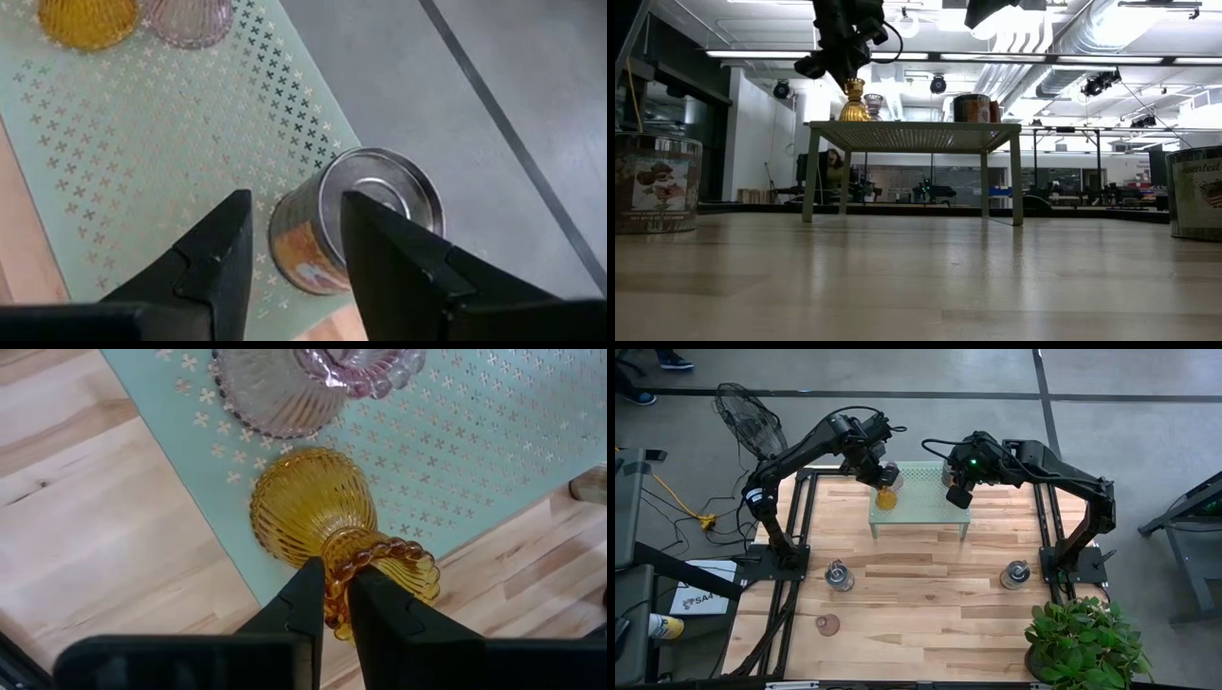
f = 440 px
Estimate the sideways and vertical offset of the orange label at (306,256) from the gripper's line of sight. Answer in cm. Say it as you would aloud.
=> One centimetre to the right, ten centimetres down.
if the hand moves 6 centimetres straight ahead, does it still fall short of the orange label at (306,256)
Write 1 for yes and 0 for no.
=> 1
